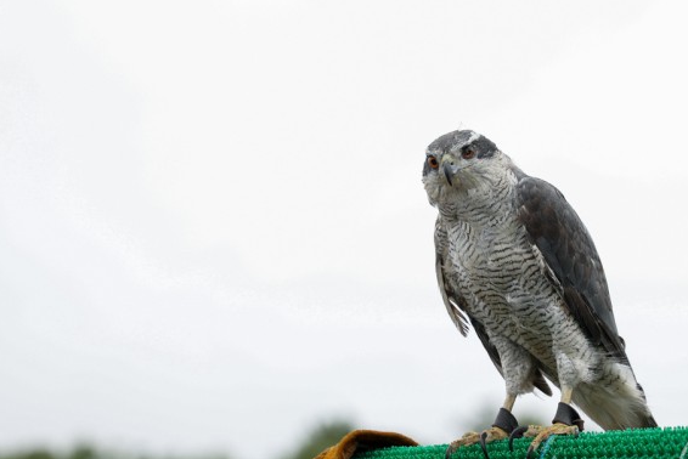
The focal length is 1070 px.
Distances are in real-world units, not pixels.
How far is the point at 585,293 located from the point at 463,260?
0.44 meters

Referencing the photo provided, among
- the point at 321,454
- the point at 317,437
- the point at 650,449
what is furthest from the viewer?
the point at 317,437

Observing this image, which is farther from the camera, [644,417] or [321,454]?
[644,417]

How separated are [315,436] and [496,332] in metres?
19.5

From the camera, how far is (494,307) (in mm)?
3805

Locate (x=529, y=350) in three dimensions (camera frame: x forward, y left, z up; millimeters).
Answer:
(3884, -678, -443)

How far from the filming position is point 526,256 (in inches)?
145

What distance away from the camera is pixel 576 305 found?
3.72 metres

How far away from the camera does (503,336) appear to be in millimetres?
3918

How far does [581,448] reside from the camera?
253 centimetres

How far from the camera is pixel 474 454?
2852mm

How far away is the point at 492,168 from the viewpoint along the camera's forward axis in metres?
3.77

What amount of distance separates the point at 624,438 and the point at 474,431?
0.80 m

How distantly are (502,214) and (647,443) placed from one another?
1.48 meters

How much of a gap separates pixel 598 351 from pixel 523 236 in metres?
0.52

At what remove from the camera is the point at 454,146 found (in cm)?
371

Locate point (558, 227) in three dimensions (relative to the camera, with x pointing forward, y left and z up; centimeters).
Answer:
(371, -75, 1)

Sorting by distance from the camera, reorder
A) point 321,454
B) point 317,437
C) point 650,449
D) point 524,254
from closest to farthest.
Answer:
point 650,449 → point 321,454 → point 524,254 → point 317,437

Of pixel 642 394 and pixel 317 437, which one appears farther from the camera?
pixel 317 437

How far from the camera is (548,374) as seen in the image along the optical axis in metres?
4.06

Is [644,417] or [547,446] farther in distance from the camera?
[644,417]

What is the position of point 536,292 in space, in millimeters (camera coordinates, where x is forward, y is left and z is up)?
(3692, -670, -218)

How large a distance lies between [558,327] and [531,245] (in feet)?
0.98
